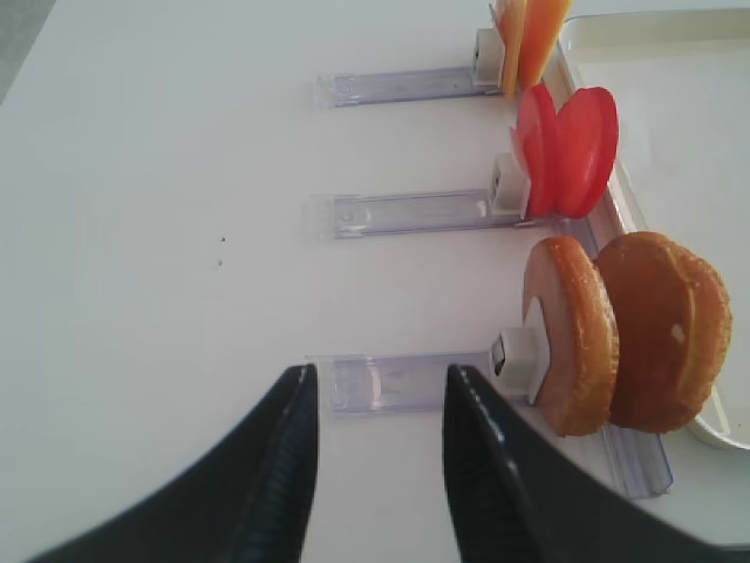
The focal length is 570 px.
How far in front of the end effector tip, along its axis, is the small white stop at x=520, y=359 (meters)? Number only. 0.148
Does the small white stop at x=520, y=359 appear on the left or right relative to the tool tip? right
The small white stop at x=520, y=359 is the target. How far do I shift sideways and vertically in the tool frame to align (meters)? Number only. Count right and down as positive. 0.073, 0.084
